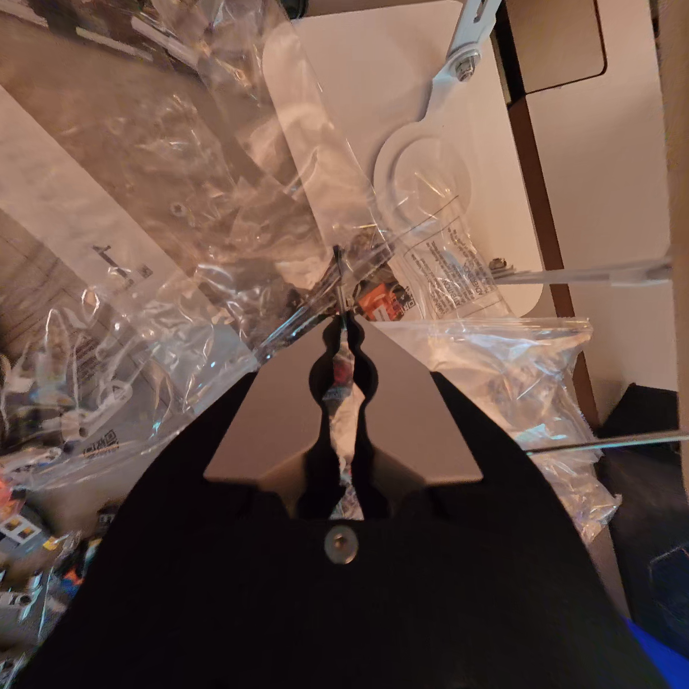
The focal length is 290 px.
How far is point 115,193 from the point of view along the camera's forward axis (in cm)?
15.5

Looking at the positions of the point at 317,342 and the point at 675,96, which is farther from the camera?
the point at 317,342

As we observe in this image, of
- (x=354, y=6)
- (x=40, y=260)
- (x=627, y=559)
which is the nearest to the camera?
(x=40, y=260)

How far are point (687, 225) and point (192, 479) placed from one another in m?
0.120

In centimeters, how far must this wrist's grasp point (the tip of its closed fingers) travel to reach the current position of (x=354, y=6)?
20.1

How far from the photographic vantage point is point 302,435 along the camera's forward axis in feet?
0.240

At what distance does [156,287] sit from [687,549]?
1.443ft

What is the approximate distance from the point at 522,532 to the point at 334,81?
239 mm

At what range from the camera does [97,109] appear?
0.491ft

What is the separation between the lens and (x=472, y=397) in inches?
7.70

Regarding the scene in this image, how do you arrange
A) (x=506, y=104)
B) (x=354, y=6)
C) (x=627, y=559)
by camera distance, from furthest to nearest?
(x=627, y=559) > (x=506, y=104) > (x=354, y=6)

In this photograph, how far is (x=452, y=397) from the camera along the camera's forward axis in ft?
0.280

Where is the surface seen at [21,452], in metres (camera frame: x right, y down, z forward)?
(-0.157, 0.053, 0.141)

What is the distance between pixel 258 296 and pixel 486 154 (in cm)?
19.7

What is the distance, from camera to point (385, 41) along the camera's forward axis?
18.7cm

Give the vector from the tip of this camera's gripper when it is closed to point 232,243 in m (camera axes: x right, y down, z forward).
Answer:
(-0.068, -0.046, 0.021)

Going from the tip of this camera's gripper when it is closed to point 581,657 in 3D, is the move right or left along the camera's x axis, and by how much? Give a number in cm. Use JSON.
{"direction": "right", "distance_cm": 3.1}

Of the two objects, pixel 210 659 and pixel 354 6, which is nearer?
pixel 210 659

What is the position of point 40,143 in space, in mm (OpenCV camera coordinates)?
(-152, -100, 144)

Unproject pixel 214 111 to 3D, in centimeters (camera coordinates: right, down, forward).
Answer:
(-7.4, -13.3, 16.5)

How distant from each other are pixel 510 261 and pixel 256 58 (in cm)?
21.5

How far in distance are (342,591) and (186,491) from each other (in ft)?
0.124

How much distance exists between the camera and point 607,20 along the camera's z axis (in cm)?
24.0

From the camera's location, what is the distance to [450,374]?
187mm

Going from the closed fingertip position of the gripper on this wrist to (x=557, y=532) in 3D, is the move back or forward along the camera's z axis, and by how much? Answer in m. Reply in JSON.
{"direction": "back", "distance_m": 0.097}

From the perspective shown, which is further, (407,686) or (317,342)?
(317,342)

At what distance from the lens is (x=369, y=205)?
19.4 cm
